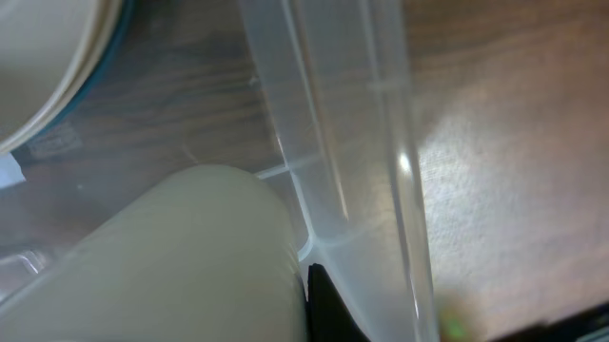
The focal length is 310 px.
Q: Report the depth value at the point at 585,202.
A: 292 millimetres
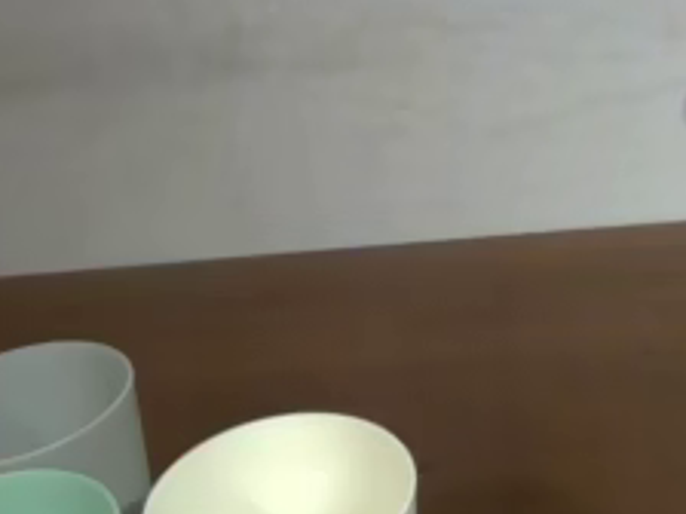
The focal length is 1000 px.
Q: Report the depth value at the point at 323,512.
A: 316 millimetres
